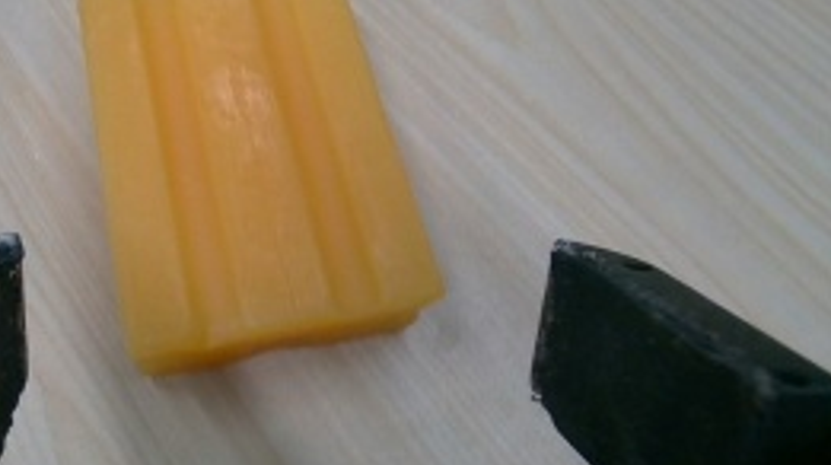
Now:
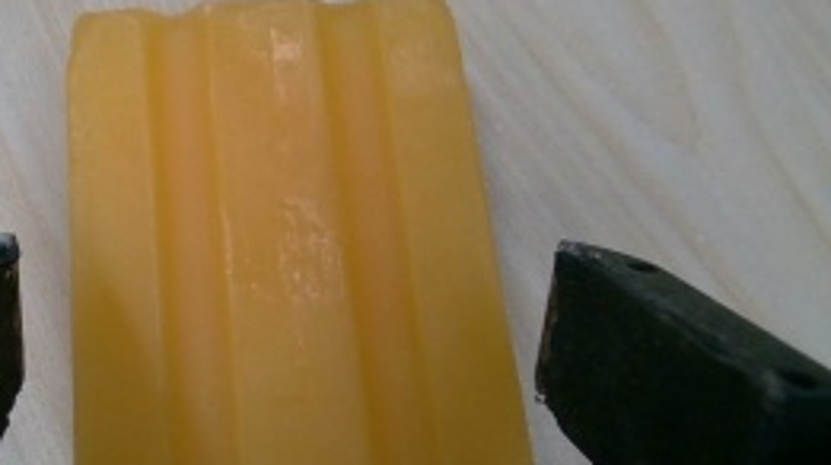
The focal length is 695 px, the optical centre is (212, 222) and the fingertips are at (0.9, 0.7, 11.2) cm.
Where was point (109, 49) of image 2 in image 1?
out of view
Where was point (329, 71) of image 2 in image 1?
out of view
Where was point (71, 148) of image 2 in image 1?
[89, 73]
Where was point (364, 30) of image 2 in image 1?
out of view
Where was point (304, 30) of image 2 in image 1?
out of view
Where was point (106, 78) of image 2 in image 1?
[106, 7]
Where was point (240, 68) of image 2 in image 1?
out of view
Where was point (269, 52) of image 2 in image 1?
out of view
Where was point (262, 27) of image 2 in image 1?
out of view
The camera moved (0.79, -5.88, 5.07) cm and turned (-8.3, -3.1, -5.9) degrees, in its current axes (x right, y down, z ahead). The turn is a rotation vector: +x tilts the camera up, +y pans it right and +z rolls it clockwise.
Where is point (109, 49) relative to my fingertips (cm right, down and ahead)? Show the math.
In image 1: out of view, so can't triangulate
Depth by eye: about 12.3 cm
Right of the camera = (x - centre x) * depth / focal length = (109 - 212) * 12.3 / 695 = -1.8 cm
Down from the camera = (y - centre y) * depth / focal length = (49 - 222) * 12.3 / 695 = -3.1 cm
From the fingertips = (right, down, depth) - fingertips = (-1.8, -3.1, 12.3) - (0.9, 0.7, 11.2) = (-2.7, -3.8, 1.1) cm
Would the fingertips close on that exact spot? no
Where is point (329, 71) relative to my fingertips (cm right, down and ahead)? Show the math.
In image 1: out of view, so can't triangulate
Depth by eye: about 12.2 cm
Right of the camera = (x - centre x) * depth / focal length = (329 - 212) * 12.2 / 695 = 2.1 cm
Down from the camera = (y - centre y) * depth / focal length = (71 - 222) * 12.2 / 695 = -2.7 cm
From the fingertips = (right, down, depth) - fingertips = (2.1, -2.7, 12.2) - (0.9, 0.7, 11.2) = (1.2, -3.4, 1.0) cm
Would the fingertips close on that exact spot? no
